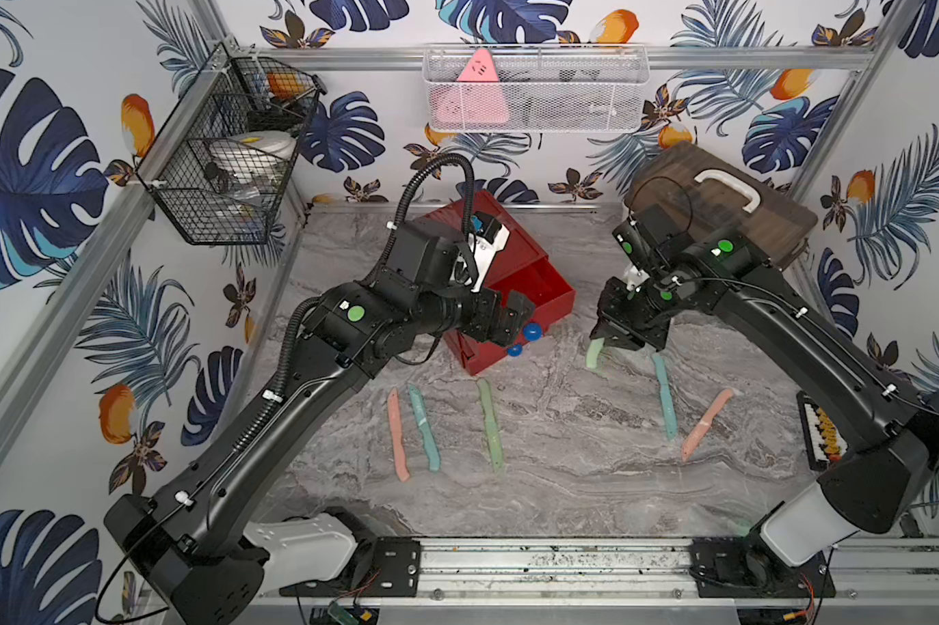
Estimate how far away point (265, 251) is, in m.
1.13
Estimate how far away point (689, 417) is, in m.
0.92
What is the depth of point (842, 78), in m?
1.00
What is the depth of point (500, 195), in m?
1.26
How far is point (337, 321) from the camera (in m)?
0.46
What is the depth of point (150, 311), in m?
0.77
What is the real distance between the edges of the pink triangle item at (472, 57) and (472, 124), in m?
0.12
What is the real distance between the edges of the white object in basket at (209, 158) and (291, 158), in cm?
12.9
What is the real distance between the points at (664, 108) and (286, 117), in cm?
74.1
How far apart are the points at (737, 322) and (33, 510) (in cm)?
79.9
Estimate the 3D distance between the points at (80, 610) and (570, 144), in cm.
109.0
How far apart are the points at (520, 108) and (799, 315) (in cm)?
66.4
